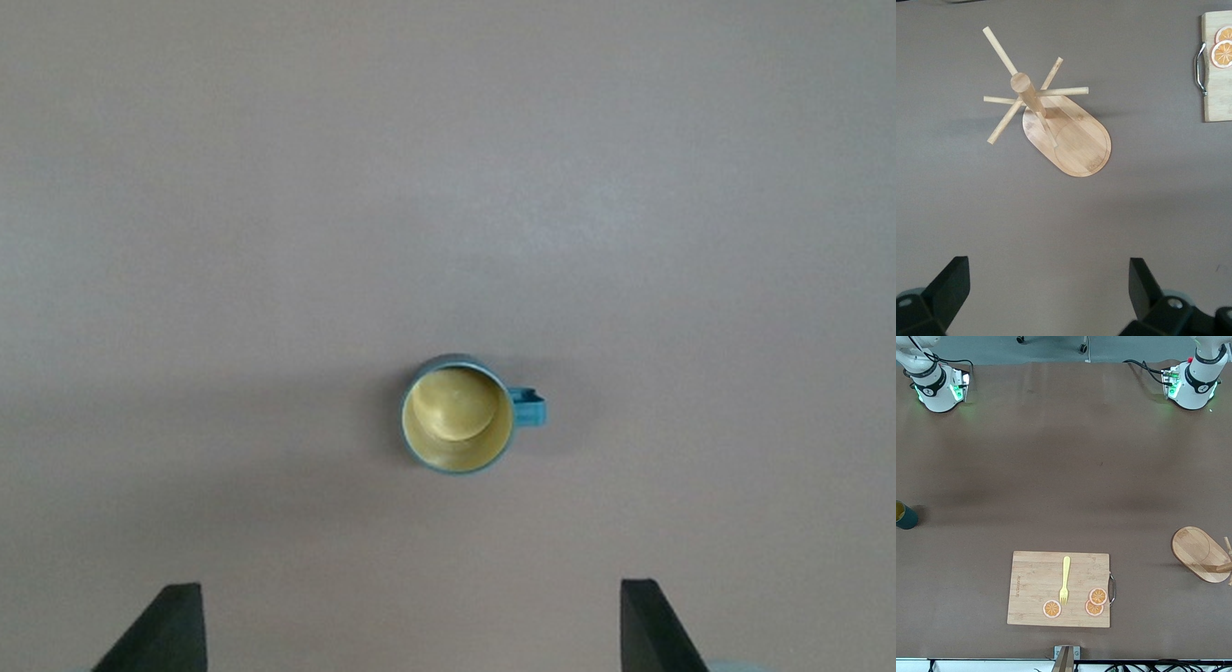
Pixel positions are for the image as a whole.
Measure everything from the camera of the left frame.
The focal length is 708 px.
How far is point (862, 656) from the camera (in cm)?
61.9
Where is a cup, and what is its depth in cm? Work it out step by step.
Position in the image: (461, 415)
Opposite edges: (439, 472), (494, 373)
Apparent span = sqrt((494 - 439)**2 + (472 - 373)**2) = 113 px
Actual span ~ 9.2 cm
Depth = focal length * actual span / apparent span = 708 * 9.2 / 113 = 57.6 cm
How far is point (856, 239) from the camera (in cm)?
59.3
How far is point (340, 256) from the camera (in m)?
0.583
